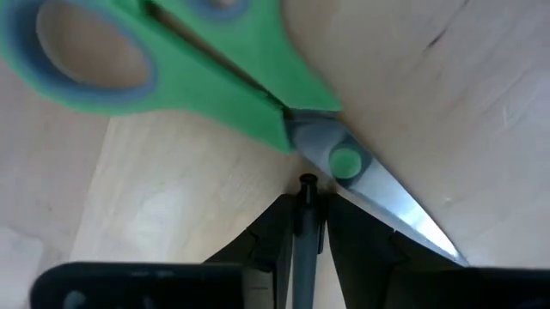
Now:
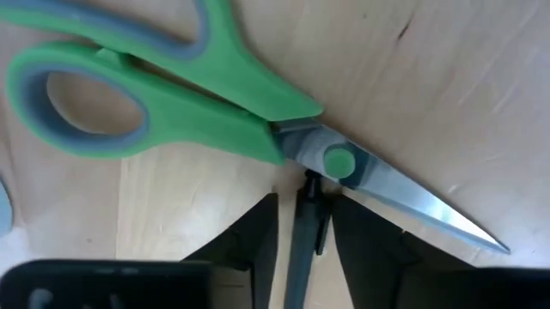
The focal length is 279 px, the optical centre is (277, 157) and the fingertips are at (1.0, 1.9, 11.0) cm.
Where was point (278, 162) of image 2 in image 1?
[286, 151]
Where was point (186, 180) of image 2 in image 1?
[180, 153]
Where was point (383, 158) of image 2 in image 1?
[384, 164]
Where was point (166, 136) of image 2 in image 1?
[171, 101]
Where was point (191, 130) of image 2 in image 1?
[201, 101]
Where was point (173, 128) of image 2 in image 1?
[181, 94]
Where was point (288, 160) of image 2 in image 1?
[294, 151]
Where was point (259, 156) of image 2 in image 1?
[267, 141]
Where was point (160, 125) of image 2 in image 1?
[167, 88]
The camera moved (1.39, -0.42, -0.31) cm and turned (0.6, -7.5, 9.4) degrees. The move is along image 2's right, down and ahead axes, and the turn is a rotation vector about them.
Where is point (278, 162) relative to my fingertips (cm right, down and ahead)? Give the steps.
In image 1: (286, 151)
Lens distortion: small
Without the rotation = (286, 151) rotated by (-0.6, 7.5, -9.4) degrees = (322, 149)
Parallax in x = 322 - 278 = 44 px
Pixels from centre = 322 - 277 = 45 px
Depth = (focal length * move right - pixels from centre * move ahead) / parallax = (279 * 1.39 - 45 * (-0.31)) / 44 = (387.81 - (-13.95)) / 44 = 401.76 / 44 = 9.1 cm
Right of the camera = (x - centre x) * depth / focal length = (278 - 277) * 9.1 / 279 = 0.0 cm
Down from the camera = (y - centre y) * depth / focal length = (162 - 157) * 9.1 / 279 = 0.2 cm
From the fingertips = (right, down, depth) - fingertips = (0.0, 0.2, 9.1) - (1.0, 1.9, 11.0) = (-1.0, -1.7, -1.9) cm
Between the fingers? no
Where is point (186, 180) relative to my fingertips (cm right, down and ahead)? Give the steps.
In image 1: (180, 153)
Lens distortion: small
Without the rotation = (180, 153) rotated by (-0.6, 7.5, -9.4) degrees = (220, 168)
Parallax in x = 220 - 186 = 34 px
Pixels from centre = 220 - 277 = -57 px
Depth = (focal length * move right - pixels from centre * move ahead) / parallax = (279 * 1.39 - (-57) * (-0.31)) / 34 = (387.81 - 17.67) / 34 = 370.14 / 34 = 10.9 cm
Right of the camera = (x - centre x) * depth / focal length = (186 - 277) * 10.9 / 279 = -3.6 cm
Down from the camera = (y - centre y) * depth / focal length = (180 - 157) * 10.9 / 279 = 0.9 cm
From the fingertips = (right, down, depth) - fingertips = (-3.6, 0.9, 10.9) - (1.0, 1.9, 11.0) = (-4.6, -1.0, -0.1) cm
Between the fingers? maybe
